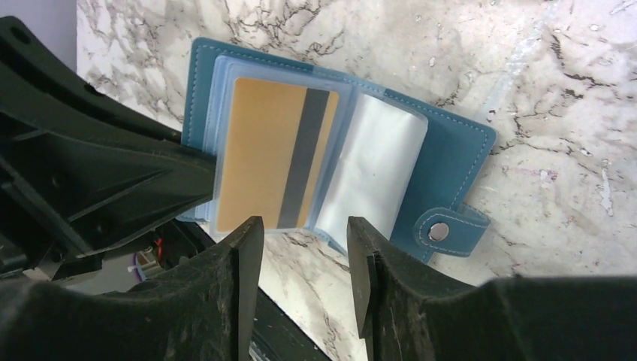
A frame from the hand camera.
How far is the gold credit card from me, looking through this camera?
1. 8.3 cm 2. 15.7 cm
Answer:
2.
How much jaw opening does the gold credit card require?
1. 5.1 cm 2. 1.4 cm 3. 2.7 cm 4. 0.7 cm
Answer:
1.
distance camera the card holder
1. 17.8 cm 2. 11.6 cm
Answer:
1.
